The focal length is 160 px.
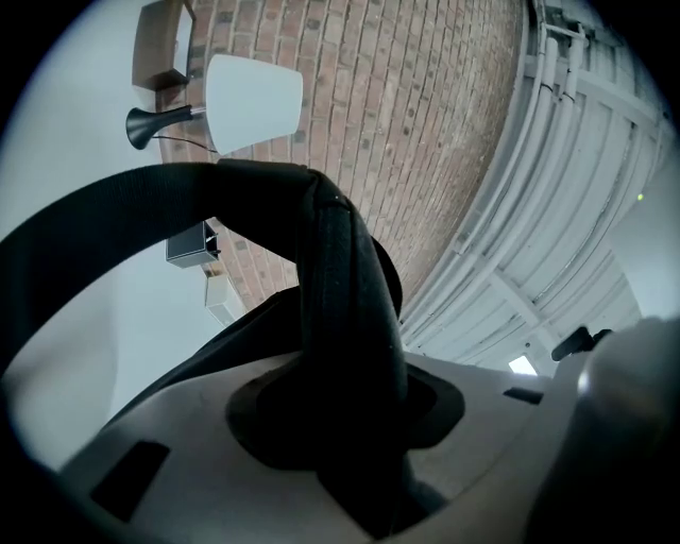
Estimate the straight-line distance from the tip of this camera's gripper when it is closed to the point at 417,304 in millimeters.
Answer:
2066

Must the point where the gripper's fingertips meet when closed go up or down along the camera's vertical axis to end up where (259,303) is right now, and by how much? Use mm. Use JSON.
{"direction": "down", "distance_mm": 130}

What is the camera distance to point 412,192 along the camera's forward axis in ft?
2.445

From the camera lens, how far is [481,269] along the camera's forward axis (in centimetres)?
110.7

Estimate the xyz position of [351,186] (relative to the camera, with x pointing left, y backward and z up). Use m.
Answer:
(-0.038, -0.591, 0.328)

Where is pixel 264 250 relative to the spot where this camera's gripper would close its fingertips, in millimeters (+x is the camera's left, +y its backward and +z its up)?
(322, -504, 132)

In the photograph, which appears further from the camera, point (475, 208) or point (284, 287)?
point (475, 208)

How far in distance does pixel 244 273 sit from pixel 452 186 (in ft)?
4.156

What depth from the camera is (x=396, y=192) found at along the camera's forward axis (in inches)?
27.78

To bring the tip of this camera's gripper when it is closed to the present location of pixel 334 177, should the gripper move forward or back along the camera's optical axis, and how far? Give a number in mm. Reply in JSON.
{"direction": "forward", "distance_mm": 428}

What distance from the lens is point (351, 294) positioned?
0.248ft

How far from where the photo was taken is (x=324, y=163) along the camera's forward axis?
0.486m

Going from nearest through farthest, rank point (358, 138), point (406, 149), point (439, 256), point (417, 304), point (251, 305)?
1. point (358, 138)
2. point (406, 149)
3. point (251, 305)
4. point (439, 256)
5. point (417, 304)

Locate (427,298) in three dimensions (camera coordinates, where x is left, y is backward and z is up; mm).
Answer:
(-1007, -1733, -333)

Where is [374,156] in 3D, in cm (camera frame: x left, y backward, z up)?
(-12.7, -53.6, 43.4)

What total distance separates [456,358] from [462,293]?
120.9 centimetres

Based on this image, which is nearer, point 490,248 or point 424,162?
point 424,162

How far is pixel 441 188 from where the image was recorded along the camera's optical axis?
0.811m

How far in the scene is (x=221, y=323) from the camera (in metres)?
0.540

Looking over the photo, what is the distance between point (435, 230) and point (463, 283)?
0.696 metres

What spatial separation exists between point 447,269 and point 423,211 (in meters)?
0.860

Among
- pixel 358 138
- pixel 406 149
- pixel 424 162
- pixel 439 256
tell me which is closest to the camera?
pixel 358 138

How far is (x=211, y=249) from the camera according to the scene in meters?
0.390

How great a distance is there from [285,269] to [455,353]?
8.001ft

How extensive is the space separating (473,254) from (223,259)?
1.719 metres

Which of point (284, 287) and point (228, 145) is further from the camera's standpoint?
point (284, 287)

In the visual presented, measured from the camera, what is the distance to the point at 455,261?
4.400ft
